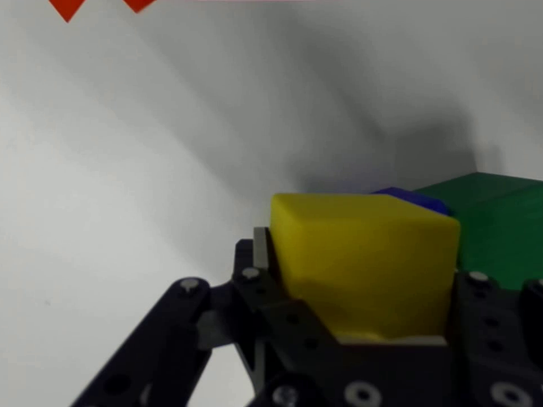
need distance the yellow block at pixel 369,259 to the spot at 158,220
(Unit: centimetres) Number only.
12.5

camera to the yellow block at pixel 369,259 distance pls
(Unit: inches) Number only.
4.6

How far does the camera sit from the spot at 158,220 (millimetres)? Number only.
204

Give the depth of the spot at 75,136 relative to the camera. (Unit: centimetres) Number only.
19.1

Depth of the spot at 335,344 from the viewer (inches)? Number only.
3.4

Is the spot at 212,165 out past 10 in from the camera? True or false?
false

